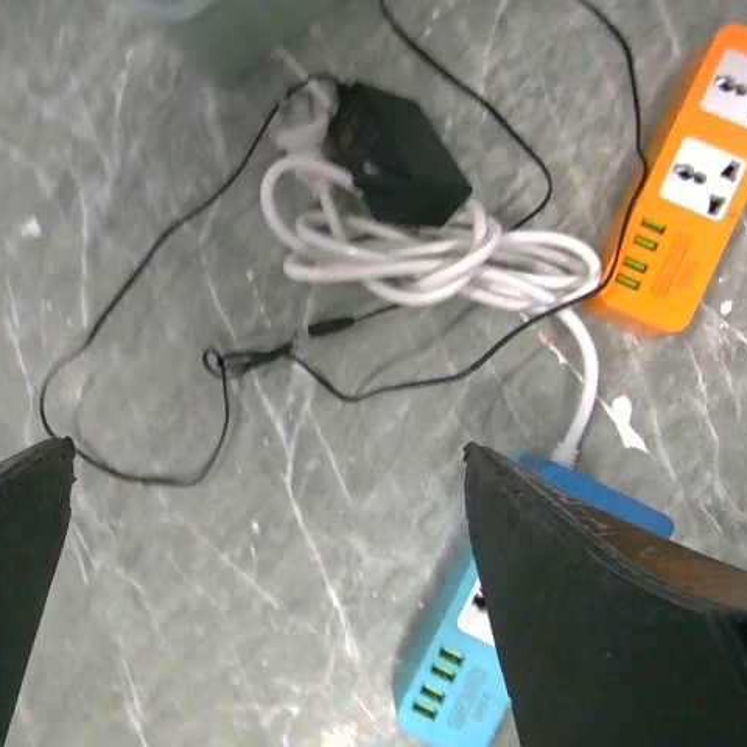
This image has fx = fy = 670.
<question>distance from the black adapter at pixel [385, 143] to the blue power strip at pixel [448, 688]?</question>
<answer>roughly 27.6 cm</answer>
